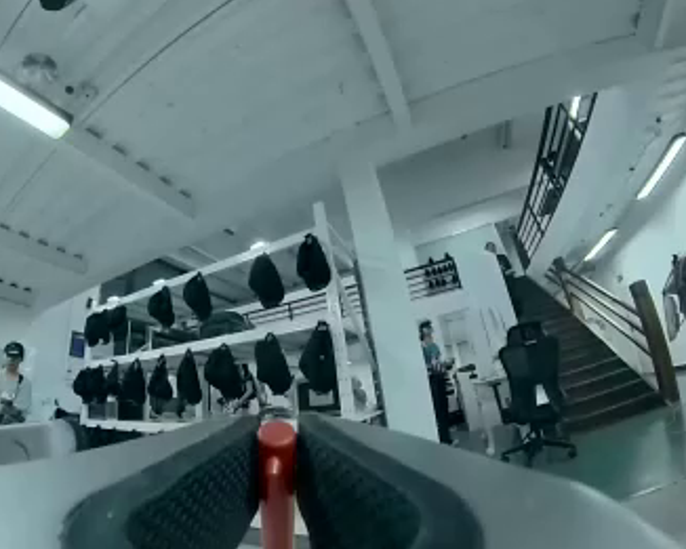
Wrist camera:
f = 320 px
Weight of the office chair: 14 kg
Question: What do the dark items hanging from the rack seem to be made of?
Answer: Fabric

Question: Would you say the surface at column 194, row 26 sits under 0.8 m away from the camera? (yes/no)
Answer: no

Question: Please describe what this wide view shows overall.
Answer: A gripper with dark textured pads holds a red, rod-like object in the foreground. Behind it is a large white room with a tall rack hung with many dark bags, a white pillar and a black office chair. A few people are in the background, and stairs with a railing rise on the right.

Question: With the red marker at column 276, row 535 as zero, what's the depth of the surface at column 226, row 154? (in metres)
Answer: approximately 2.15 m

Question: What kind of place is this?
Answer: A large indoor workspace

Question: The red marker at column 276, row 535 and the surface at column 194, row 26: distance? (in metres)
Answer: approximately 2.03 m

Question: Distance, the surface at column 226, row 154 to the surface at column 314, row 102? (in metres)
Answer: approximately 0.81 m

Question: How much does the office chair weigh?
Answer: 14 kg

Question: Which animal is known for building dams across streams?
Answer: The beaver

